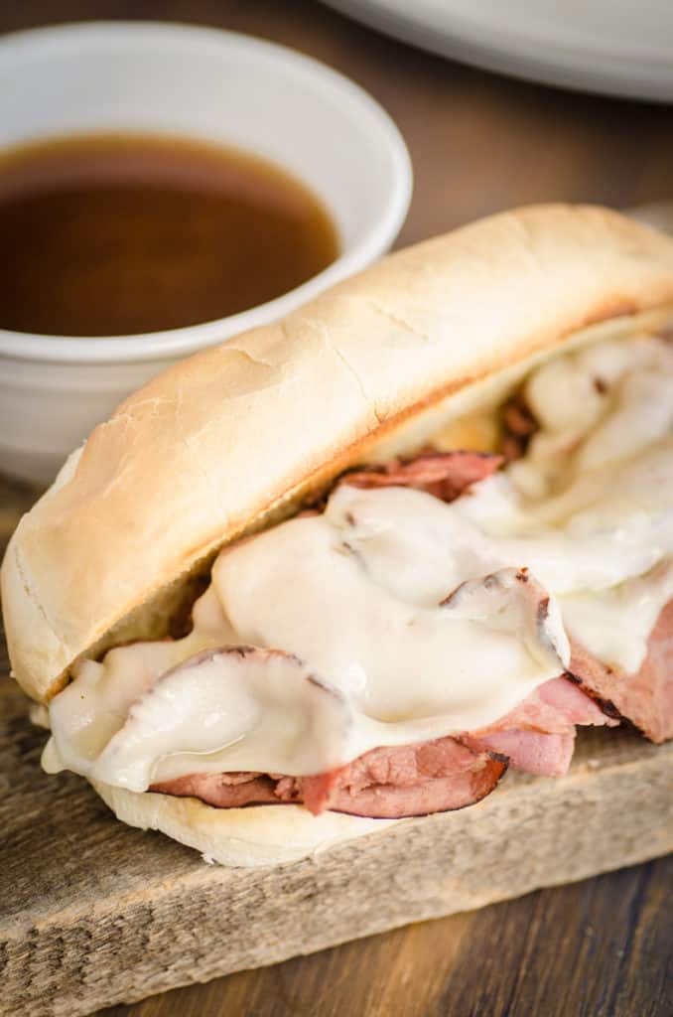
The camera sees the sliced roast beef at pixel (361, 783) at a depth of 11.6 in.
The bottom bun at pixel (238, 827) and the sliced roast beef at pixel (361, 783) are 1.0 in apart.
